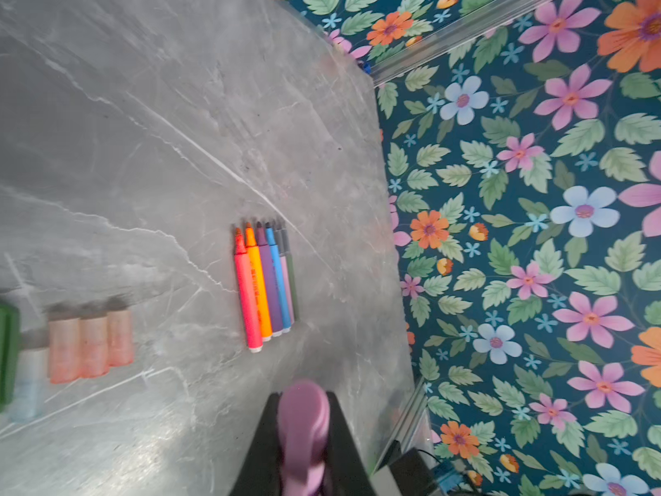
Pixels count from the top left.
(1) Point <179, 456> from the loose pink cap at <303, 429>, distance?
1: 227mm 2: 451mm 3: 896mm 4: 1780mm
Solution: 1
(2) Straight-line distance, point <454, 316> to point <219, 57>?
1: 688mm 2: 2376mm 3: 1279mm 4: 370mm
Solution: 1
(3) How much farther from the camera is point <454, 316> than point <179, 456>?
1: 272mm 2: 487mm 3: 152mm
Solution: 2
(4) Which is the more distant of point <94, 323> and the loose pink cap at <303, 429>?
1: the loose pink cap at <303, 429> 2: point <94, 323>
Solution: 2
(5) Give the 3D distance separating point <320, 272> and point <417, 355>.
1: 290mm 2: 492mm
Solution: 2
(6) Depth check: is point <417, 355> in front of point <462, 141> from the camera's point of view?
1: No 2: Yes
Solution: 1
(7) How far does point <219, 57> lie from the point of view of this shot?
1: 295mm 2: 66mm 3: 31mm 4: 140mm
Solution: 1
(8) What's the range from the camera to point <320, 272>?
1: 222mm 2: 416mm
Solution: 2
